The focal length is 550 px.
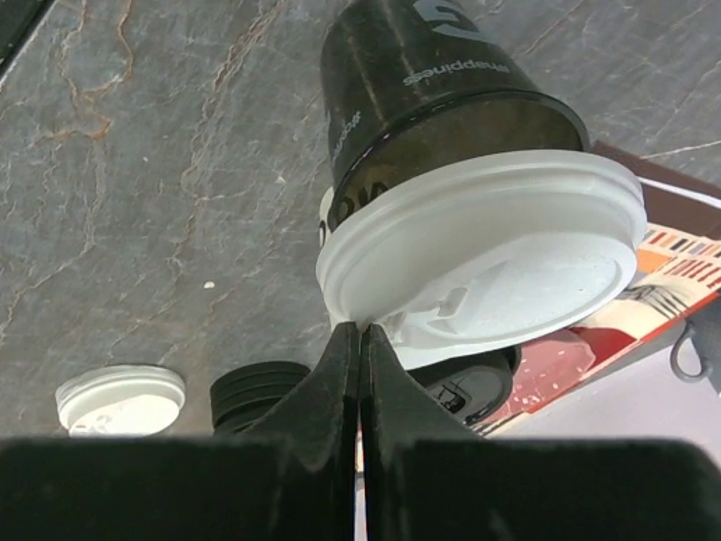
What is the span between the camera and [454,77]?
0.153m

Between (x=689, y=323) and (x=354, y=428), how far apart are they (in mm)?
601

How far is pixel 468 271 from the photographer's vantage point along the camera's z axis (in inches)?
5.12

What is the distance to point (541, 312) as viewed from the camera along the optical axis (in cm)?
16.2

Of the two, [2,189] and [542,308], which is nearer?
[542,308]

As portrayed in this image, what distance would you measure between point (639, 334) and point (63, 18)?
57.0cm

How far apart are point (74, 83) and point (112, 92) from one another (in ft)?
0.046

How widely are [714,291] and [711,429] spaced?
0.732ft

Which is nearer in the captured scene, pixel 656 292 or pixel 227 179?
pixel 227 179

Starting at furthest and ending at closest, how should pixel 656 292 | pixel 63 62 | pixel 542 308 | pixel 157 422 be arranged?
pixel 656 292 → pixel 157 422 → pixel 63 62 → pixel 542 308

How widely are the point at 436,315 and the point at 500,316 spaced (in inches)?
0.89

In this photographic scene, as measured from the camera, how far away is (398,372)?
10.5 centimetres

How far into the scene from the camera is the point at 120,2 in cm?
19.4

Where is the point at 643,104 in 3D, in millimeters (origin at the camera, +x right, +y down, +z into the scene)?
(159, -93, 300)

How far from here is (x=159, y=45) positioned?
211mm

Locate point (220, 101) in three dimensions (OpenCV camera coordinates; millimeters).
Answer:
(-62, -74, 238)

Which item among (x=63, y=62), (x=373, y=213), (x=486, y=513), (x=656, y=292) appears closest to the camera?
(x=486, y=513)

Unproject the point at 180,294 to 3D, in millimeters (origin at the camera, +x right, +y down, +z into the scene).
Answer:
(-113, 15, 347)

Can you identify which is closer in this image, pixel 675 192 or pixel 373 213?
pixel 373 213

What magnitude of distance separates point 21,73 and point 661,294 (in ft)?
1.723

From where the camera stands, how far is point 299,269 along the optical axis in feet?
1.164

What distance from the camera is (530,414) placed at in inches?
28.45

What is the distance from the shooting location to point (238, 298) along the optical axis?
0.366 m
